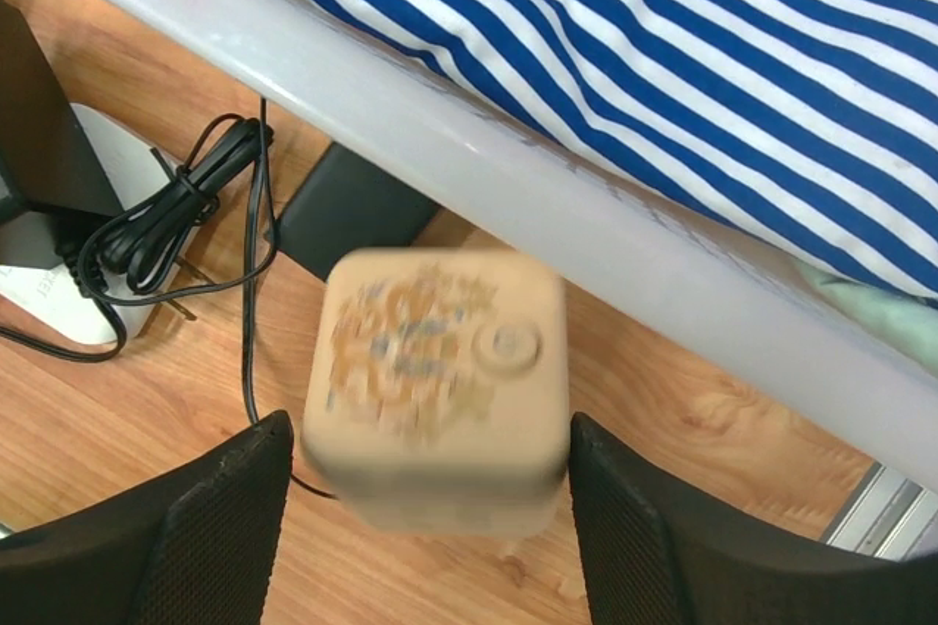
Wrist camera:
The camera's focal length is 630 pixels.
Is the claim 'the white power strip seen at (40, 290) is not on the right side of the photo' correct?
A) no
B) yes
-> B
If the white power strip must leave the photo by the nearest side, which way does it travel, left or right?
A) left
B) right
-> A
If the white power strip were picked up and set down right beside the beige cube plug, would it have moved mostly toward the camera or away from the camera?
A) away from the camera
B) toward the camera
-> B
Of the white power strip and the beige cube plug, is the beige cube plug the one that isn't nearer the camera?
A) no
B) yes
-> A
